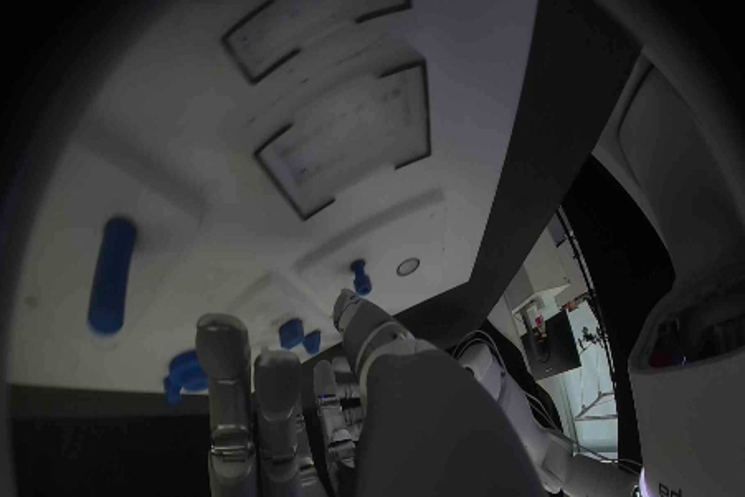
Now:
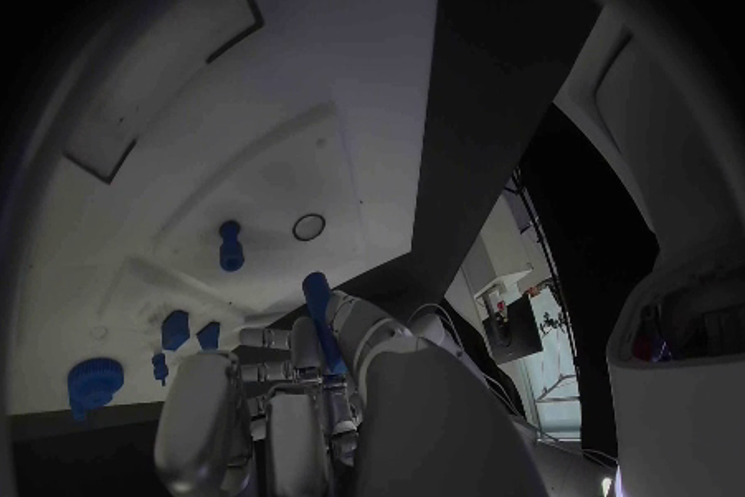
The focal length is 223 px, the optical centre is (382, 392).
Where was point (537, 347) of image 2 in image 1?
[575, 363]
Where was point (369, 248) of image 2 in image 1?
[441, 280]
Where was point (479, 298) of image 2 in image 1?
[517, 313]
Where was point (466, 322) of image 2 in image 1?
[506, 339]
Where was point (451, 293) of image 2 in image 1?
[493, 313]
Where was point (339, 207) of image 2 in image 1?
[430, 254]
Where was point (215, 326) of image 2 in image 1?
[317, 333]
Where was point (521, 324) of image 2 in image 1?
[558, 339]
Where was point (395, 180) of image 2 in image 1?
[468, 235]
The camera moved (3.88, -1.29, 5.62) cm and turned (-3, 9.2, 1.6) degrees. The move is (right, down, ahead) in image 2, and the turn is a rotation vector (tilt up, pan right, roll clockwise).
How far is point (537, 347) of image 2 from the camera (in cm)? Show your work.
Same point in image 1: (575, 363)
Lens distortion: too large to triangulate
Estimated depth ~ 135.0 cm
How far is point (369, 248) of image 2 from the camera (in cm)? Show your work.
Same point in image 1: (441, 280)
Lens distortion: too large to triangulate
Estimated depth ~ 18.8 cm
